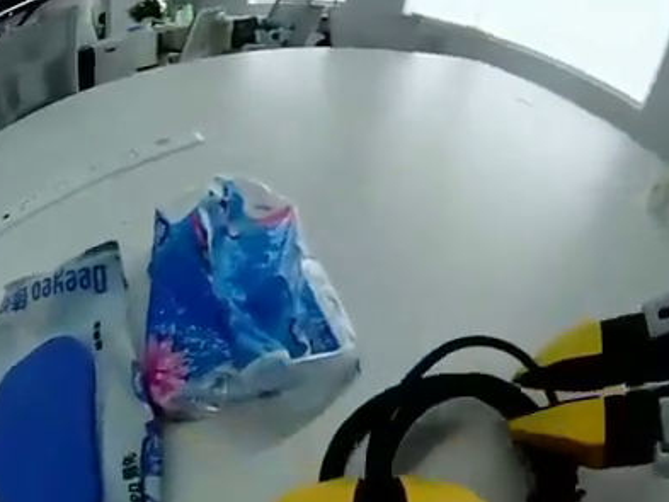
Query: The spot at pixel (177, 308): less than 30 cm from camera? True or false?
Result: True
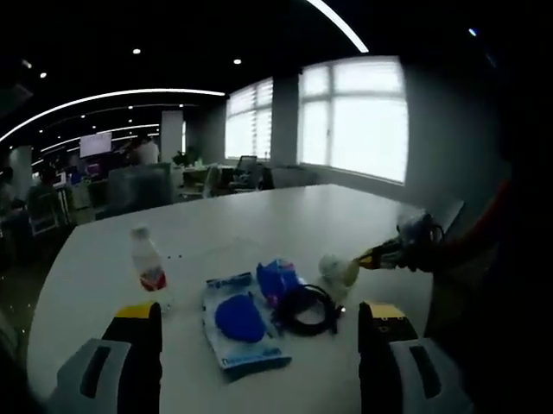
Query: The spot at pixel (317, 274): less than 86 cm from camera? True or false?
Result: True
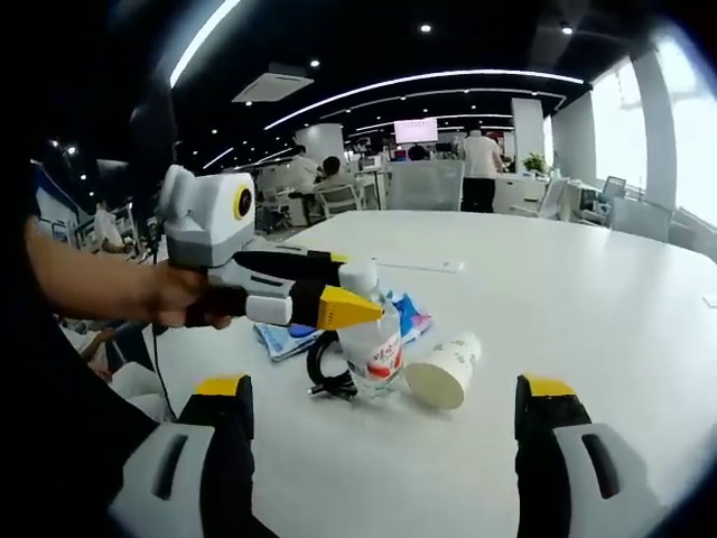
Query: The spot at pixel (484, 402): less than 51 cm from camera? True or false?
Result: True
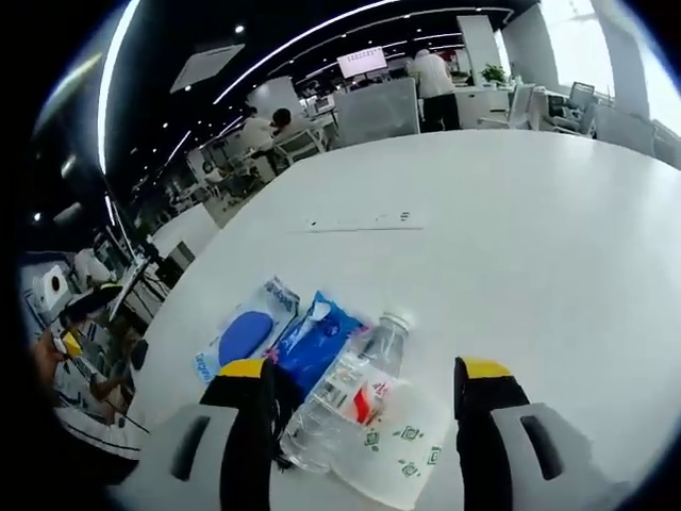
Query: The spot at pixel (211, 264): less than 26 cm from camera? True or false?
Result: False
